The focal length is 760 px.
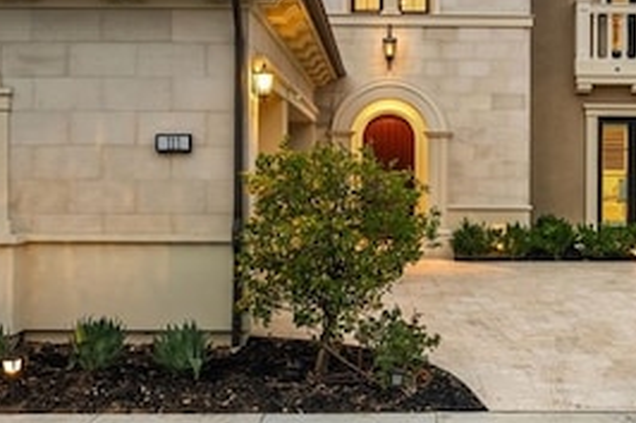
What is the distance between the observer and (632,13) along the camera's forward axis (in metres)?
14.1

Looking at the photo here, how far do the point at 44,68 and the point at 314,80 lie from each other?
256 inches

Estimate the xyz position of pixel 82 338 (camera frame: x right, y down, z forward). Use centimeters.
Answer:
(-194, 103, 660)

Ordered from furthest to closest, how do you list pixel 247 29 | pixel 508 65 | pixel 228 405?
pixel 508 65
pixel 247 29
pixel 228 405

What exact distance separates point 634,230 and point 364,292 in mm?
9630

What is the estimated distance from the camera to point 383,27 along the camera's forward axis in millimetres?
13768

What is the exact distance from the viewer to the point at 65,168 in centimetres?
721

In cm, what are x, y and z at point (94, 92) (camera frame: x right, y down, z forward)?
(-204, -112, 713)

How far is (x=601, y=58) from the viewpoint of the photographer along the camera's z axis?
559 inches

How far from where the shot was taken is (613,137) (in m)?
14.7

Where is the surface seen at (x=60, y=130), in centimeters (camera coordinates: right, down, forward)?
(-235, -77, 717)

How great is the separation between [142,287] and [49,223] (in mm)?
1038

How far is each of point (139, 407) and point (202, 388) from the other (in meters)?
0.52

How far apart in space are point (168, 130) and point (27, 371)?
2366 millimetres

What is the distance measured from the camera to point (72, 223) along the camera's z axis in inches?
285

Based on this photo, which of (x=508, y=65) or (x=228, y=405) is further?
(x=508, y=65)

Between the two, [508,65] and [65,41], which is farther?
[508,65]

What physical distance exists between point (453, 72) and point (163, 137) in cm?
800

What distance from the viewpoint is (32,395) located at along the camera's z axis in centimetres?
619

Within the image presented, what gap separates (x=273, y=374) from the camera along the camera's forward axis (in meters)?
6.54

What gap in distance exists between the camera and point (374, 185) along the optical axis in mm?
6159

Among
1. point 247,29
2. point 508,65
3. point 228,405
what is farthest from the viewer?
point 508,65

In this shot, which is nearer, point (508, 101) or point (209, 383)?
point (209, 383)
